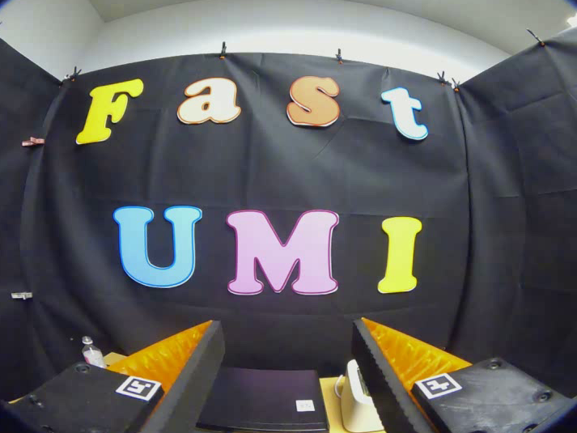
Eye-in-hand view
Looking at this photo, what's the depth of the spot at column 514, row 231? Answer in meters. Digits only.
0.728
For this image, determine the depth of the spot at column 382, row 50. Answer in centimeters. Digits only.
100.4
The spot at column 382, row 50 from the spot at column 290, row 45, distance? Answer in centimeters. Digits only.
46.0
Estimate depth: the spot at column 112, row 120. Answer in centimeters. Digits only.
86.2
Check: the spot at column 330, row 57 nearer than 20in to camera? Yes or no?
No.
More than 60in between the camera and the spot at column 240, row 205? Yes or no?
No.
